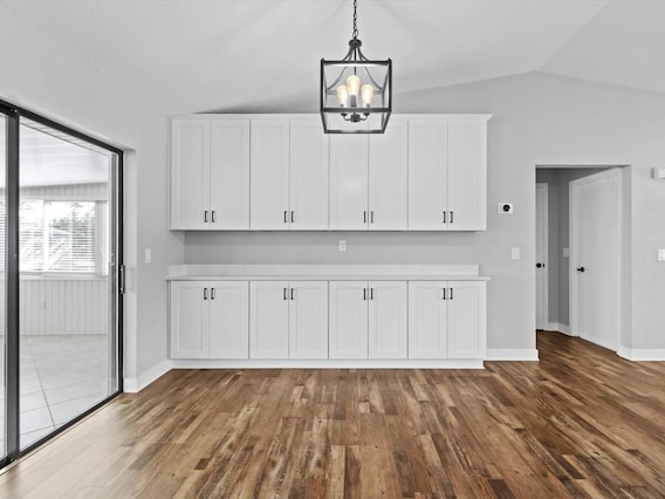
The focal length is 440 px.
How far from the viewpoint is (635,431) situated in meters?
2.93

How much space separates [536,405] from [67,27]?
4244 millimetres

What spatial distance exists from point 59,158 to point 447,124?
11.6 ft

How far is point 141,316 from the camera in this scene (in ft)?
13.2

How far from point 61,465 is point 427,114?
4345mm

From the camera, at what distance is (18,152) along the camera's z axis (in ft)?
8.83

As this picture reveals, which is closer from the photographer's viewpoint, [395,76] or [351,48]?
[351,48]

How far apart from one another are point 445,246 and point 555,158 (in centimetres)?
161

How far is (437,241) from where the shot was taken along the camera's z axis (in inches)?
195

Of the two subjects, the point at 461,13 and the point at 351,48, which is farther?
the point at 461,13

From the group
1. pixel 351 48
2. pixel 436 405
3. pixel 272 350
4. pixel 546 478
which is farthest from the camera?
pixel 272 350

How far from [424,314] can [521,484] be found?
7.42 feet

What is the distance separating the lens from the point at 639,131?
4875 mm

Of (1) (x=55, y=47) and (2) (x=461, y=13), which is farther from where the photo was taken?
(2) (x=461, y=13)

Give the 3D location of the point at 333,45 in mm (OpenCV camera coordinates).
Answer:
(8, -1791, 3840)

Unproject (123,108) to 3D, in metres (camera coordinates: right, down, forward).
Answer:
(-1.75, -1.19, 3.74)

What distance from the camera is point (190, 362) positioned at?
15.2 ft

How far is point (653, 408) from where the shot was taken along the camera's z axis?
3.36 metres

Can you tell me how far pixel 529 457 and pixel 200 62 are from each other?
12.3ft

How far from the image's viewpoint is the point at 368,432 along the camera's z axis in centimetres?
295

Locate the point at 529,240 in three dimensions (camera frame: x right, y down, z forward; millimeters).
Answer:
(2246, -100, 4904)

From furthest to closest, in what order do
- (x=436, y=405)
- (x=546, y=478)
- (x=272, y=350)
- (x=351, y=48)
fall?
(x=272, y=350), (x=436, y=405), (x=351, y=48), (x=546, y=478)

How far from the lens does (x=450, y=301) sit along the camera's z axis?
4456 millimetres
